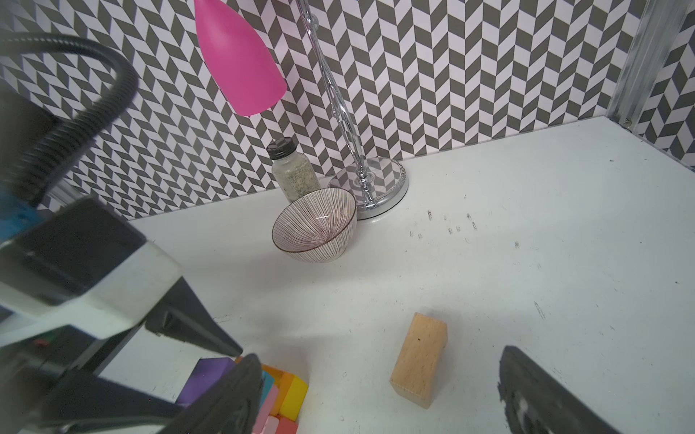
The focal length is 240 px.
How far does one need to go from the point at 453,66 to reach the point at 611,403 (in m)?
0.442

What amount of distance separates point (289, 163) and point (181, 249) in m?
0.270

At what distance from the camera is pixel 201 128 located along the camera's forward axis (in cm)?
46.7

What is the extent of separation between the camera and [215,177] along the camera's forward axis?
53.2cm

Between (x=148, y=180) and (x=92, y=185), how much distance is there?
0.455ft

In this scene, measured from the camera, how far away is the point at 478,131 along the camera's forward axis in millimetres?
470

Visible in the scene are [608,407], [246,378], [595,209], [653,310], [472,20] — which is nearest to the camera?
[246,378]

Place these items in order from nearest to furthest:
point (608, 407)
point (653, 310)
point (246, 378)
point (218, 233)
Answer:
point (246, 378), point (608, 407), point (653, 310), point (218, 233)

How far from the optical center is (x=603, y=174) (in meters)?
0.322

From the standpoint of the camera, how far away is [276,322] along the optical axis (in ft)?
0.930

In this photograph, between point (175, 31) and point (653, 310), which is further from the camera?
point (175, 31)

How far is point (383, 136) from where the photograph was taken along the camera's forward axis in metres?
0.477

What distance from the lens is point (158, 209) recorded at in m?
0.595

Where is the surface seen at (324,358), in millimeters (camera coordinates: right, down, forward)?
(-50, 121, 242)

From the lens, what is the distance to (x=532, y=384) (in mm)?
72

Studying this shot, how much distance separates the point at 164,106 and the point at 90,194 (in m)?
0.335

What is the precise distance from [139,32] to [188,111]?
0.359 feet

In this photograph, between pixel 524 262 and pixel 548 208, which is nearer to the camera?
pixel 524 262

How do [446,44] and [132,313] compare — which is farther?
[446,44]

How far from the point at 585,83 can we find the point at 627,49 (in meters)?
0.063

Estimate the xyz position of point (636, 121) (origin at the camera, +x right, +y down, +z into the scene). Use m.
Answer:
(0.447, -0.177, 0.412)

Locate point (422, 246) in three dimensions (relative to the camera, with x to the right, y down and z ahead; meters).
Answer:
(0.062, 0.021, 0.310)

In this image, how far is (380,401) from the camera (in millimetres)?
205
